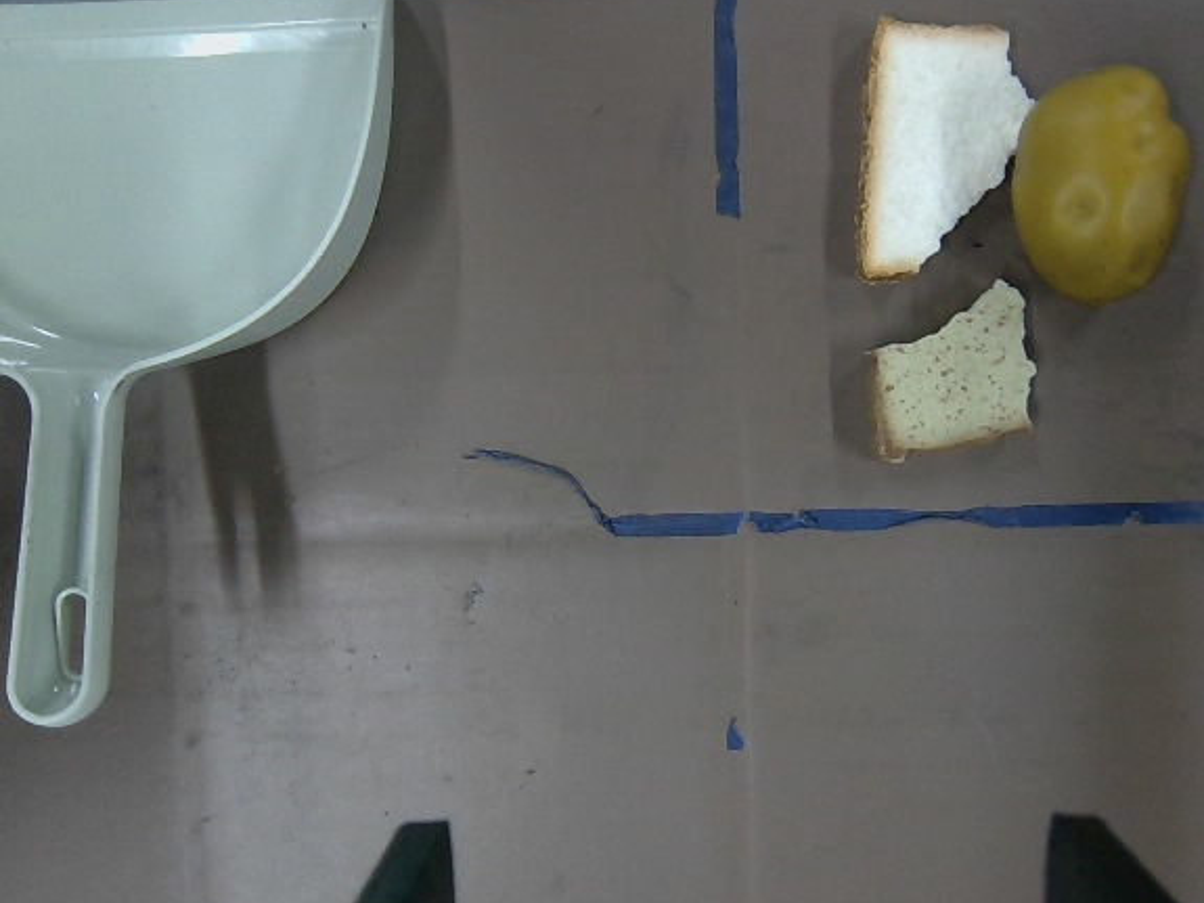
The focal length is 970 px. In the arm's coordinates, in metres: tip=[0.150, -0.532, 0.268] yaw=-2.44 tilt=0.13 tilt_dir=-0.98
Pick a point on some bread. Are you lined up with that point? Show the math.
Bread: at (947, 103)
Spot straight below the gripper: (695, 631)
Gap right in the image ≈ 0.108 m
Gap up in the image ≈ 0.221 m
Image right, in the arm's axes = (cos(yaw), sin(yaw)) = (cos(-2.44), sin(-2.44)) = (-0.764, -0.645)
Image up, in the arm's axes = (-sin(yaw), cos(yaw)) = (0.645, -0.764)
Move = gap right × image right + gap up × image up = 0.108 × (-0.764, -0.645) + 0.221 × (0.645, -0.764) = (0.060, -0.239) m
New position = tip + move = (0.150, -0.532) + (0.060, -0.239) = (0.210, -0.771) m
Length of the move = √(0.060² + (-0.239)²) = 0.246 m
Lined up (within 0.02 m)? 0.246 ≥ 0.02, so no
